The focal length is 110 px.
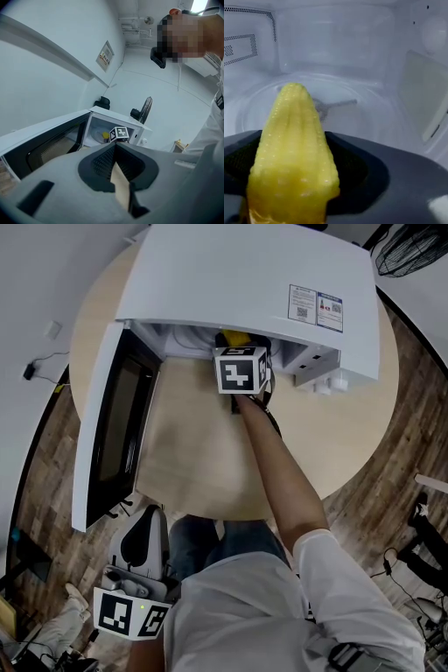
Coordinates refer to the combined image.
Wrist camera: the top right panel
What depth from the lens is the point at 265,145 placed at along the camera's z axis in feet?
0.225

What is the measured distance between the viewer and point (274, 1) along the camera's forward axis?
13.3 cm

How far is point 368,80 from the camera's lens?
0.888 feet

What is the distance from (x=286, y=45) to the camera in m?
0.247

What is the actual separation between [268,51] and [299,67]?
4.03 inches

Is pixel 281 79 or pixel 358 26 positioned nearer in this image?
pixel 358 26

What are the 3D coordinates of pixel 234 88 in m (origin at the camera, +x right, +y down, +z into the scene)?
(-0.205, -0.038, 0.160)

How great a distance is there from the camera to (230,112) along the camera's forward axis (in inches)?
5.29

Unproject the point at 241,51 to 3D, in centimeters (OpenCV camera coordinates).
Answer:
(-20.5, -12.6, 15.7)

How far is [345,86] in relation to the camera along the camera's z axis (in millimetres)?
254

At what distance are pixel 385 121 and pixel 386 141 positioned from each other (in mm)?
37

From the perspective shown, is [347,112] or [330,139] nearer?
[330,139]

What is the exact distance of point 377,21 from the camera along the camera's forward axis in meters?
0.191

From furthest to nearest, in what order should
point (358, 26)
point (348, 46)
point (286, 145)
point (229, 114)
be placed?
1. point (348, 46)
2. point (358, 26)
3. point (229, 114)
4. point (286, 145)

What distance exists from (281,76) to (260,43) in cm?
11.0

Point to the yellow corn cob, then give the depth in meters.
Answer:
[292, 159], 0.070 meters

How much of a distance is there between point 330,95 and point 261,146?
169 mm

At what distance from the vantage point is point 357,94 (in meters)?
0.235

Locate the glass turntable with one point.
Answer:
(238,109)
